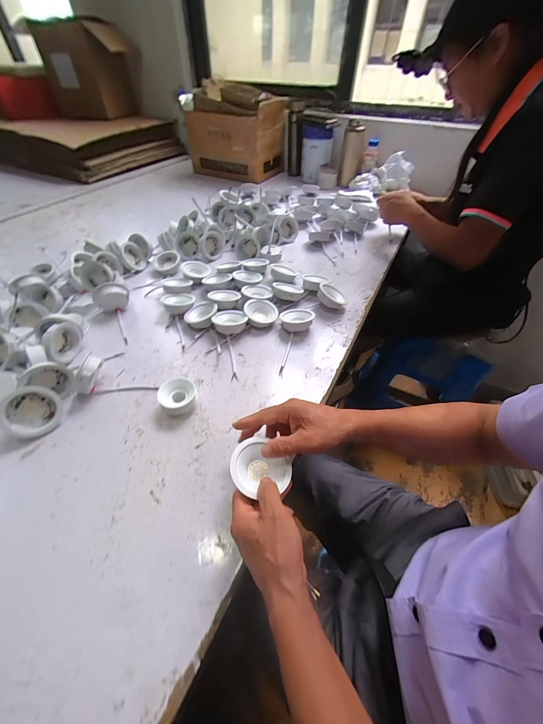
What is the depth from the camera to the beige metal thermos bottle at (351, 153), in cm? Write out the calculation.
Opposite edges: (358, 119), (346, 187)
Actual size across the view ≈ 29.5 cm
Apparent size = √((358 − 346)² + (187 − 119)²) = 69 px
Focal length ≈ 280 px
Depth = focal length × actual size ÷ apparent size = 280 × 29.5 ÷ 69 = 119.7 cm
